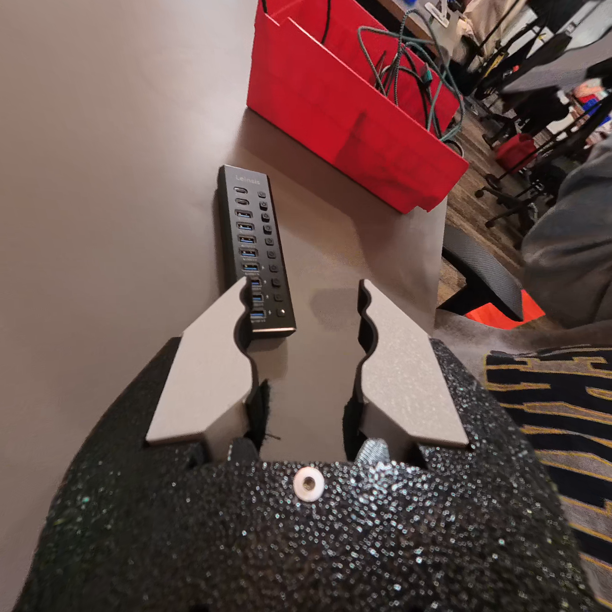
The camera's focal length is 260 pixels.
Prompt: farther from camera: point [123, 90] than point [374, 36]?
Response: no

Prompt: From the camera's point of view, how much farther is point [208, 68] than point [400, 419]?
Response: Depth difference is 26.4 cm.

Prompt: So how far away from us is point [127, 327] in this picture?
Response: Roughly 17.8 cm.

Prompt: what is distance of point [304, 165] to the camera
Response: Approximately 33.6 cm.

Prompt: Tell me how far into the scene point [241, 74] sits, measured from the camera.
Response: 35.6 cm.

